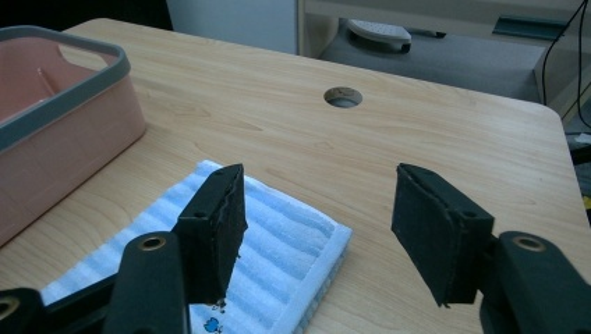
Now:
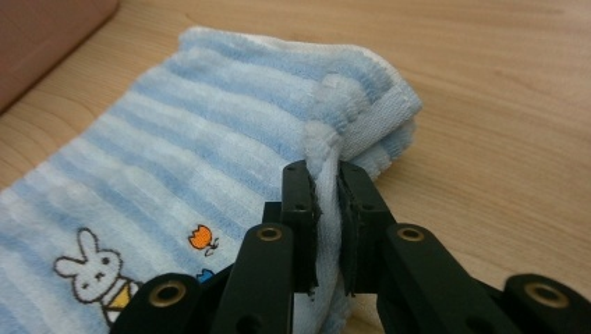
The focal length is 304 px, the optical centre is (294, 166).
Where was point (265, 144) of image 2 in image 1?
[250, 245]
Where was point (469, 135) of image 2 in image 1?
[365, 245]
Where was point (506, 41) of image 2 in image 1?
[391, 187]
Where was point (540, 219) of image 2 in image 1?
[396, 295]
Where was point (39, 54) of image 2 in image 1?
[90, 166]
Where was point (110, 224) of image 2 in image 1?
hidden
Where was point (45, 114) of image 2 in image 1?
[89, 209]
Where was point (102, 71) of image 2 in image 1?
[133, 180]
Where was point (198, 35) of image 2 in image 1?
[209, 168]
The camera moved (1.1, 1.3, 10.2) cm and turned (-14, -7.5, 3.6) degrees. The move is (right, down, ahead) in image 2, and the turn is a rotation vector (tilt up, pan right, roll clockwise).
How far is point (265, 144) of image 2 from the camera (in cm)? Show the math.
Same point in image 1: (250, 245)
Lens distortion: small
Corrected for the turn = (250, 245) rotated by (14, 7.5, -3.6) degrees = (294, 170)
Parallax in x = 294 - 265 = 29 px
Pixels from centre = 294 - 294 = 0 px
Depth = (focal length * move right - pixels from centre * move ahead) / parallax = (304 * 1.1 - 0 * 10.2) / 29 = (334.4 - 0) / 29 = 334.4 / 29 = 11.5 cm
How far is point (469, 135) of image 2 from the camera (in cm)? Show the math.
Same point in image 1: (365, 245)
Lens distortion: small
Corrected for the turn = (365, 245) rotated by (14, 7.5, -3.6) degrees = (408, 165)
Parallax in x = 408 - 469 = -61 px
Pixels from centre = 408 - 294 = 114 px
Depth = (focal length * move right - pixels from centre * move ahead) / parallax = (304 * 1.1 - 114 * 10.2) / (-61) = (334.4 - 1162.8) / (-61) = -828.4 / (-61) = 13.6 cm
